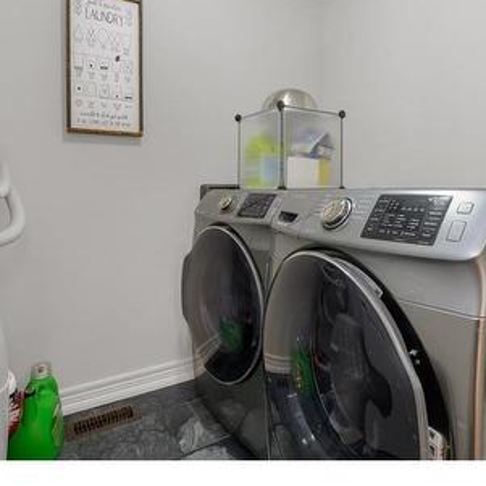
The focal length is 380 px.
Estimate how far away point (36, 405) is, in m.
1.259
